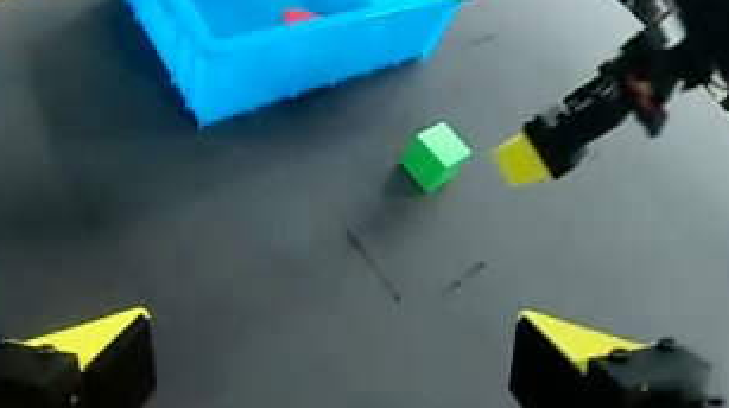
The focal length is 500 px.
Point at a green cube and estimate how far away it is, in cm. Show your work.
Location: (433, 155)
Opposite edges: (413, 177), (456, 134)
Apparent size = √((456 − 413)² + (177 − 134)²) = 61 px
Actual size ≈ 4.1 cm
Distance from the camera = focal length × actual size / apparent size = 500 × 4.1 / 61 = 33.6 cm
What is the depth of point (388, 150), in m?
0.34
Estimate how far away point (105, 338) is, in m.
0.09
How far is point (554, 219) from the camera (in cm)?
34.6
